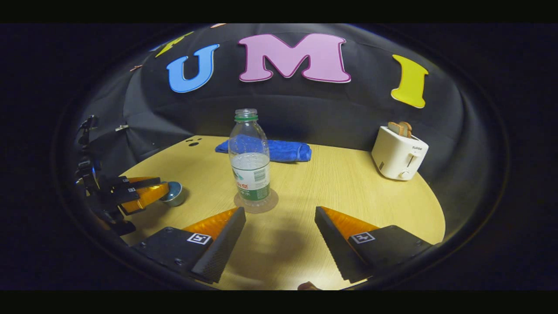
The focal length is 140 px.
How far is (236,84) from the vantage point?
1.485ft

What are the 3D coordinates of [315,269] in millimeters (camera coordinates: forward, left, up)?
(160, -61, -169)

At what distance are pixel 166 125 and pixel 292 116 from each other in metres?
0.70

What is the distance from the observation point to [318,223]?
0.431 ft

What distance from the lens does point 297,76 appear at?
39.7 centimetres

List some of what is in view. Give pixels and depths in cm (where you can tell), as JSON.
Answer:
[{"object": "round coaster", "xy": [259, 209], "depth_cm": 27.7}, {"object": "white toaster", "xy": [399, 152]}, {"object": "clear water bottle", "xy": [250, 163]}, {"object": "folded blue towel", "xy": [279, 149], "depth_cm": 46.7}, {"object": "teacup", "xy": [174, 194], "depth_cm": 24.9}]

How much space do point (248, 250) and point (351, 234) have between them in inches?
6.87

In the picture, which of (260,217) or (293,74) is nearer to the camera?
(260,217)

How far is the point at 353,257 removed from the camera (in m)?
0.06

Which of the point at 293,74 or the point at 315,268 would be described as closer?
the point at 315,268

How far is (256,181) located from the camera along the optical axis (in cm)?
23.8

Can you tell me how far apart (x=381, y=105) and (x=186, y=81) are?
2.751 ft

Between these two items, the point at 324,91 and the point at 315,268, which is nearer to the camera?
the point at 315,268

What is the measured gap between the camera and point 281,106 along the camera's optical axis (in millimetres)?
498

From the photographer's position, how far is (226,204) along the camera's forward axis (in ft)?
0.94

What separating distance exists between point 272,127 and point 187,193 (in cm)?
43.2

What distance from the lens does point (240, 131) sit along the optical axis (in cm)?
19.5

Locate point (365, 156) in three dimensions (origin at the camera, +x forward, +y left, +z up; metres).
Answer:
(0.503, -0.370, 0.067)
